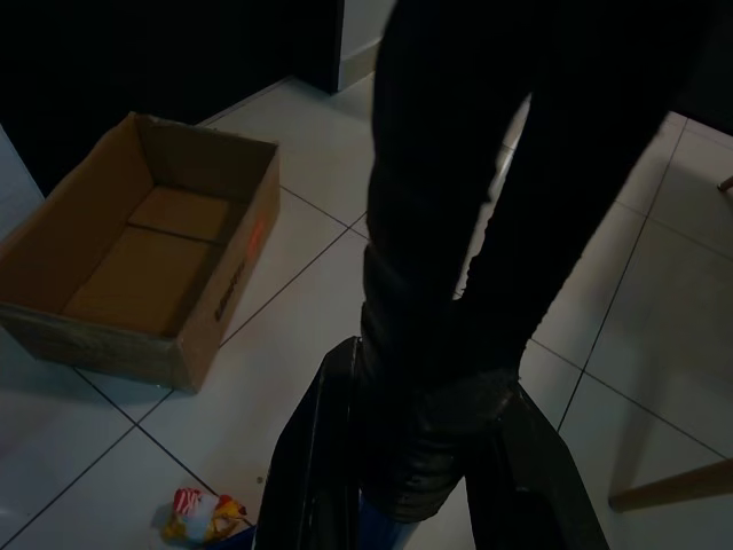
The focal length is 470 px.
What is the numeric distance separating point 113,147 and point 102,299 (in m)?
0.276

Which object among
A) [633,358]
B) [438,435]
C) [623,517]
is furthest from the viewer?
[633,358]

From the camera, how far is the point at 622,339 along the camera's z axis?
95.1 cm

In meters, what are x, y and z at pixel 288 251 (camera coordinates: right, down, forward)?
(-0.161, -0.043, 0.960)

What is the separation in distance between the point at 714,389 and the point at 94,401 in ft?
3.746

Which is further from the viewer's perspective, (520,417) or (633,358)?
(633,358)

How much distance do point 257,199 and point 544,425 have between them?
2.568ft

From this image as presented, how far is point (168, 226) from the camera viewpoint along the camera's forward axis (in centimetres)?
93.5

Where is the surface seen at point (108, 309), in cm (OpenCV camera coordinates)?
(-45.3, 6.6, 81.2)

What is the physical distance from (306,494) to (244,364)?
0.784m

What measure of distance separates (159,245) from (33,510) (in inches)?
18.34

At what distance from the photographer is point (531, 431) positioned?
0.072 metres

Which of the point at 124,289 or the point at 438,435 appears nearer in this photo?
the point at 438,435

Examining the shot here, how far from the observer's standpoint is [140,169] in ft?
3.051

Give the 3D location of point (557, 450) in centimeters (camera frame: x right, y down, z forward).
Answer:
(3.0, 2.7, 7.1)

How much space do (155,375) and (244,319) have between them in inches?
7.27

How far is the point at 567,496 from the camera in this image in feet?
0.211

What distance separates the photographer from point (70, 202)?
0.758m

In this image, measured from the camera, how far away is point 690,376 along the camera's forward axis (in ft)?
3.031

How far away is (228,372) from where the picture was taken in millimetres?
796

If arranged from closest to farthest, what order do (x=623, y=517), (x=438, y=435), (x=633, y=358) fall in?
(x=438, y=435) < (x=623, y=517) < (x=633, y=358)

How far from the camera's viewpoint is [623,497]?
29.09 inches
